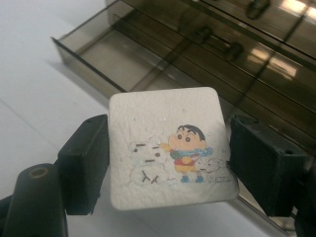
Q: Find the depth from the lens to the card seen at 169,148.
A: Maybe 8.6 centimeters.
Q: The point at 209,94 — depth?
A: Around 9.7 centimeters.
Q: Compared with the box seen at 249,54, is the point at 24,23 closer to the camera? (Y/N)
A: N
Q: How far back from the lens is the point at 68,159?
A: It's roughly 6.4 centimeters from the lens.
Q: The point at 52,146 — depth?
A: That's 16.0 centimeters.
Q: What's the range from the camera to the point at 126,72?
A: Somewhere near 19.8 centimeters.
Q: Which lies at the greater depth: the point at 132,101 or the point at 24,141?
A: The point at 24,141 sits farther back.
